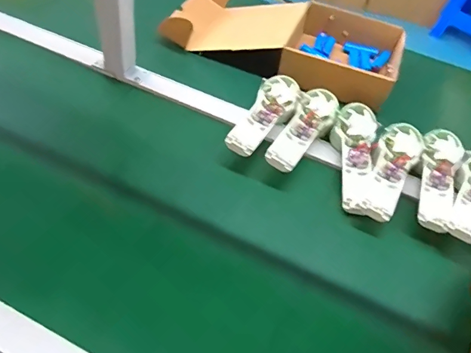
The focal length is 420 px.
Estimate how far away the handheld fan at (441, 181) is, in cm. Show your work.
Edges: (448, 130), (426, 228)
Real span ≈ 14.6 cm
Span in pixels = √((448 − 426)² + (228 − 130)²) = 100 px
Depth = focal length × real span / span in pixels = 420 × 14.6 / 100 = 61.3 cm
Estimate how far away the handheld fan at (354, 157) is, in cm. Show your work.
Edges: (360, 103), (343, 210)
Real span ≈ 16.3 cm
Span in pixels = √((360 − 343)² + (210 − 103)²) = 108 px
Depth = focal length × real span / span in pixels = 420 × 16.3 / 108 = 63.4 cm
